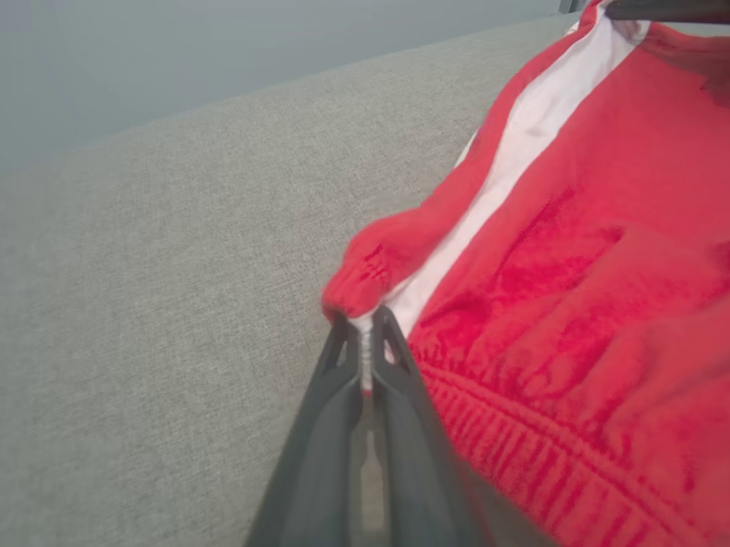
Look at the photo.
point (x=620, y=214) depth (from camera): 15 cm
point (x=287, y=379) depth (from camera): 13 cm
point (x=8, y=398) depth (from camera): 13 cm
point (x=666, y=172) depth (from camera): 17 cm
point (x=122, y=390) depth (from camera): 13 cm
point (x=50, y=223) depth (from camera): 19 cm
